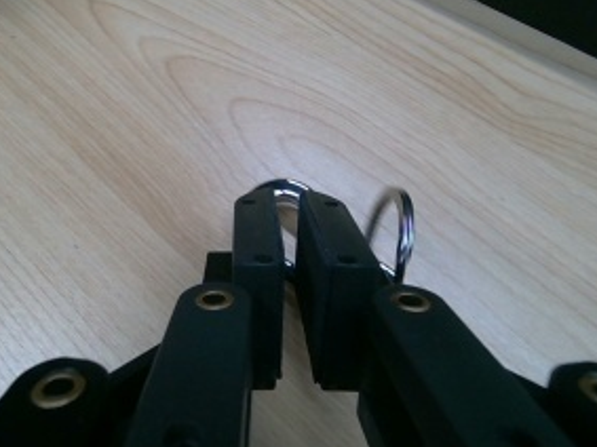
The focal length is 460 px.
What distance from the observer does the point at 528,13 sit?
15.9 cm

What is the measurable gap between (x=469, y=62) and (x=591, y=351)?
0.303 ft

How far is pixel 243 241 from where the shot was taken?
8.1cm

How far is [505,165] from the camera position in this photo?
136 mm

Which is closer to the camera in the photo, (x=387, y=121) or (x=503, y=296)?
(x=503, y=296)

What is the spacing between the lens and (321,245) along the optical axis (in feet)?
0.267

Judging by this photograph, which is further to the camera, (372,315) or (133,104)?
(133,104)

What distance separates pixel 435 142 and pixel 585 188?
4.1 cm

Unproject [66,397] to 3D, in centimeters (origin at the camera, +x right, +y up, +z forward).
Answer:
(-2.9, -2.2, 5.5)

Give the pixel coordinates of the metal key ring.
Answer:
(395, 232)

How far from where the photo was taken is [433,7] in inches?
6.53

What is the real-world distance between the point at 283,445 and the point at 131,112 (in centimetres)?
10.4

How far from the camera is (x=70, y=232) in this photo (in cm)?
11.9

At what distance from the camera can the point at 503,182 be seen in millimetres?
133

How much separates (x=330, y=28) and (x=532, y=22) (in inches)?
2.65

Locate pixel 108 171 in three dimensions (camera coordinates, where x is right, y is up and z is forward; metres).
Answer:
(-0.056, 0.015, 0.129)

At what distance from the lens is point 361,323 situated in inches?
3.09

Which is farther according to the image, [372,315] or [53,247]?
[53,247]
